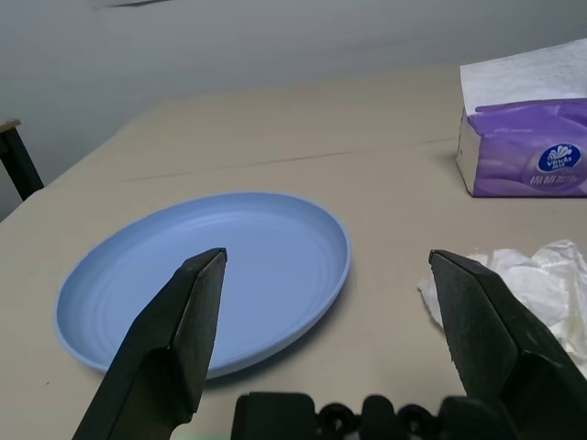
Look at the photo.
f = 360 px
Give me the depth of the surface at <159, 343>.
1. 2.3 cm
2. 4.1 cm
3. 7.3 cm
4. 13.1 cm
3

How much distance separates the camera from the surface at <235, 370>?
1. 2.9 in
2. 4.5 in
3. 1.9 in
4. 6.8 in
4

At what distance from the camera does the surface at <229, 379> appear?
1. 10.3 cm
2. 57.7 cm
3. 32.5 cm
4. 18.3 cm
4

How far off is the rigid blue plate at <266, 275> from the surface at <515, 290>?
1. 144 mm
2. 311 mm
1

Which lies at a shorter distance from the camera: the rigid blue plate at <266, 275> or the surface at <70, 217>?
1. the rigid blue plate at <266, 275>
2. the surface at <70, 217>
1

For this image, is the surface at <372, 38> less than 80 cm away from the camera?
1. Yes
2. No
2

